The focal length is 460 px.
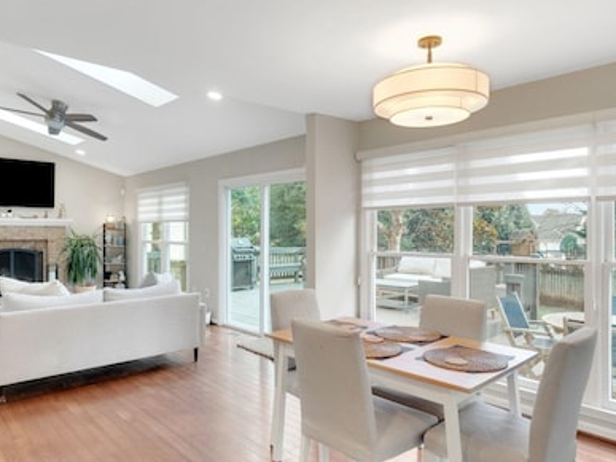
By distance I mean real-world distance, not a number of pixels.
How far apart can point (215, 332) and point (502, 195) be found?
4.00 m

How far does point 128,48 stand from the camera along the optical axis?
3023 mm

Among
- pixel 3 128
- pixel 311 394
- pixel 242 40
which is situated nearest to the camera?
pixel 311 394

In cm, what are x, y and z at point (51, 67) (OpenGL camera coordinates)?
(-258, 164, -450)

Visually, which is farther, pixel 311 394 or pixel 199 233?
pixel 199 233

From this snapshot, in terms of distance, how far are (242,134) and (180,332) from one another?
2.41 metres

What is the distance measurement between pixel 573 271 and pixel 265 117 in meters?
3.22

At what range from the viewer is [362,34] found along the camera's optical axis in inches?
107

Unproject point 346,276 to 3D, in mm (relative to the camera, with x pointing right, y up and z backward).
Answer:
(362, -445, -4578)

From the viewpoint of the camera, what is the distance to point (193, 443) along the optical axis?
2.97 metres

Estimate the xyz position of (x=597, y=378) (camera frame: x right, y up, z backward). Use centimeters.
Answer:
(195, -100, -327)

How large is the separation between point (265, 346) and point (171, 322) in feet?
4.04

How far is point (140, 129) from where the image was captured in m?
5.95

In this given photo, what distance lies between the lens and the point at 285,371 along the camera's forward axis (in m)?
2.79

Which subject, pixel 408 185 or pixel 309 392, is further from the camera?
pixel 408 185

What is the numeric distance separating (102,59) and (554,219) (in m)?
3.47

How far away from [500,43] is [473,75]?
867 millimetres

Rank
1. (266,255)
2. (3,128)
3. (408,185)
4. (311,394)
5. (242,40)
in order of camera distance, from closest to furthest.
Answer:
1. (311,394)
2. (242,40)
3. (408,185)
4. (266,255)
5. (3,128)

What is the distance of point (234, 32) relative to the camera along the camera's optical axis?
9.04ft

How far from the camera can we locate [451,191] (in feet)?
13.0

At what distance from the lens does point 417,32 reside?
8.84ft

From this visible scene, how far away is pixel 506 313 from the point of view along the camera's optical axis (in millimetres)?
3793

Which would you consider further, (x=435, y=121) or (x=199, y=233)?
(x=199, y=233)
